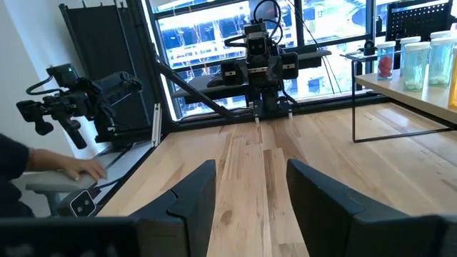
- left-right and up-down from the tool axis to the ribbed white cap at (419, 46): 23.7 centimeters right; 5.2 centimeters up
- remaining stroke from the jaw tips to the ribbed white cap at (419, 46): 23.0 centimeters
